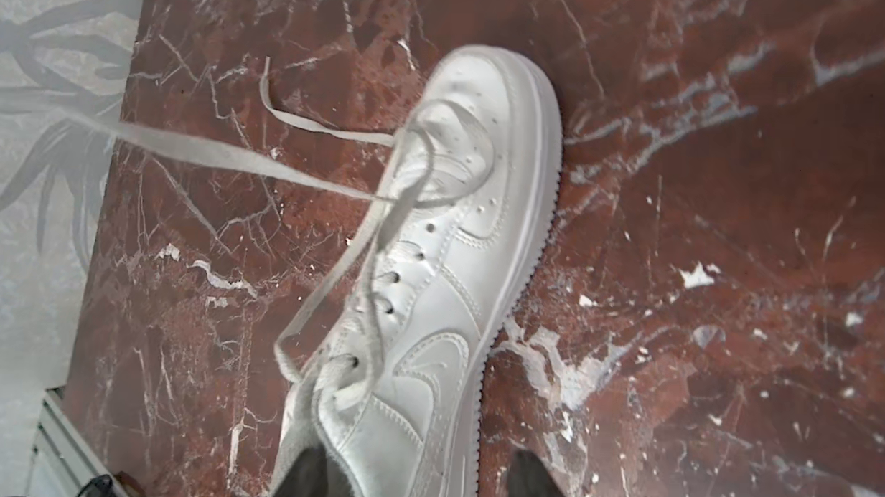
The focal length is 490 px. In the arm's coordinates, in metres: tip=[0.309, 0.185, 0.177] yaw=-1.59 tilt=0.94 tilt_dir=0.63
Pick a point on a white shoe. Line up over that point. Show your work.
White shoe: at (387, 385)
Spot straight below the gripper: (640, 381)
Error right in the image ~ -0.078 m
Error up in the image ~ 0.001 m
Image right, in the arm's axes = (cos(yaw), sin(yaw)) = (cos(-1.59), sin(-1.59)) = (-0.019, -1.000)
Image up, in the arm's axes = (-sin(yaw), cos(yaw)) = (1.000, -0.019)
Move = error right * image right + error up * image up = -0.078 * (-0.019, -1.000) + 0.001 * (1.000, -0.019) = (0.002, 0.078) m
Target = tip + move = (0.309, 0.185) + (0.002, 0.078) = (0.311, 0.263) m
Length of the move = sqrt(0.002**2 + 0.078**2) = 0.078 m
Lined up to begin with (within 0.02 m)? 0.078 >= 0.02, so no
